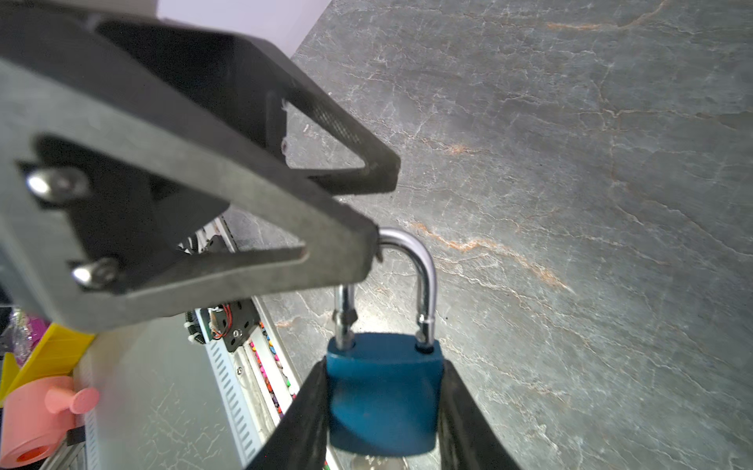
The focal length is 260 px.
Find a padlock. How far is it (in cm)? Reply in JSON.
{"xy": [385, 369], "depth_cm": 7.9}
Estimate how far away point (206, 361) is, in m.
0.434
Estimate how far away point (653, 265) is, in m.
0.220
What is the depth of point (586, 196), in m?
0.253
